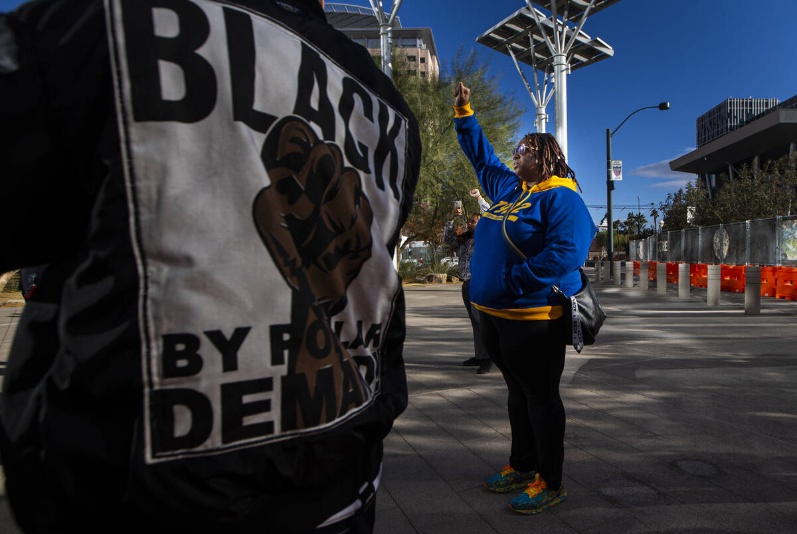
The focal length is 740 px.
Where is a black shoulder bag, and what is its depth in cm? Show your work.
Location: (573, 306)
Opposite edges: (505, 214), (595, 335)
Apparent size = sqrt((595 - 505)**2 + (335 - 214)**2) = 151 px
Actual size ~ 66.4 cm
Distance from the camera = focal length * actual size / apparent size = 740 * 66.4 / 151 = 325.4 cm
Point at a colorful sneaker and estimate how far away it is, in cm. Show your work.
Location: (537, 497)
Opposite edges: (509, 506), (563, 489)
Apparent size = sqrt((563 - 509)**2 + (506 - 489)**2) = 57 px
Actual size ~ 25.1 cm
Distance from the camera = focal length * actual size / apparent size = 740 * 25.1 / 57 = 325.9 cm
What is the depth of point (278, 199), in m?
1.66
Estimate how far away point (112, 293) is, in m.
1.50
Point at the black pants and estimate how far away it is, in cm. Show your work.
Location: (531, 390)
Opposite edges: (518, 320), (548, 486)
Apparent size = sqrt((548 - 518)**2 + (486 - 320)**2) = 169 px
Actual size ~ 72.9 cm
Distance from the camera = focal length * actual size / apparent size = 740 * 72.9 / 169 = 319.2 cm
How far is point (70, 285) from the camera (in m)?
1.50
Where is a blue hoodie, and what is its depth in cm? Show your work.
Location: (530, 230)
Opposite edges: (467, 109), (546, 318)
Apparent size = sqrt((546 - 467)**2 + (318 - 109)**2) = 223 px
Actual size ~ 96.5 cm
Distance from the camera = focal length * actual size / apparent size = 740 * 96.5 / 223 = 320.2 cm
